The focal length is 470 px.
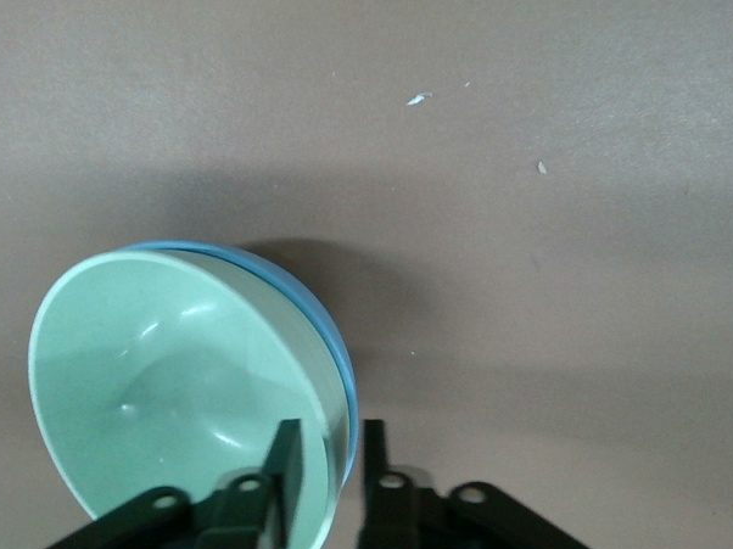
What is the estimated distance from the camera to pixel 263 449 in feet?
0.72

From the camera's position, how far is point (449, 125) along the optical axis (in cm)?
18.9

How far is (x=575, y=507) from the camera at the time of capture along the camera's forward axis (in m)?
0.22

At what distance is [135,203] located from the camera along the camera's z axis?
21.8 cm

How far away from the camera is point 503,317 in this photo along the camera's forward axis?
0.671 feet

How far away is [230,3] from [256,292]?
0.12 metres

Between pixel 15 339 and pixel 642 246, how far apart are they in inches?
12.05

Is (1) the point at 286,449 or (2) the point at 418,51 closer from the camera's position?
(1) the point at 286,449

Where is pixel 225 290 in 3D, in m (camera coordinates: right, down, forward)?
(-0.045, 0.005, 0.149)

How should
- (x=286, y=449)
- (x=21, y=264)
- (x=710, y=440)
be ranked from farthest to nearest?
1. (x=21, y=264)
2. (x=710, y=440)
3. (x=286, y=449)

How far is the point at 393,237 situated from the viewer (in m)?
0.20

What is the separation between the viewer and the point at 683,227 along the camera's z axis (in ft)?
0.61

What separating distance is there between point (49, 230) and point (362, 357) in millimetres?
166

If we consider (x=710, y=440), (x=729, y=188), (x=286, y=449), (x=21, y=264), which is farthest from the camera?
(x=21, y=264)

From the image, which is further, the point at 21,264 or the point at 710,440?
the point at 21,264

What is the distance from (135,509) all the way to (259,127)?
15.1 cm

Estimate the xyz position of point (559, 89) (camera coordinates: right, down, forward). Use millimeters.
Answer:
(74, -71, 180)

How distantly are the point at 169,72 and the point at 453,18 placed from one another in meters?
0.12

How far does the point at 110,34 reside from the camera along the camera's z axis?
20.1 cm

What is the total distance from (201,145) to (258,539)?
0.548 feet

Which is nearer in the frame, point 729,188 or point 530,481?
point 729,188

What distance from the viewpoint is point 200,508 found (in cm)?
11.5

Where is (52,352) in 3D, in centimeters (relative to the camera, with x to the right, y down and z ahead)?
(-11.8, 2.9, 17.5)
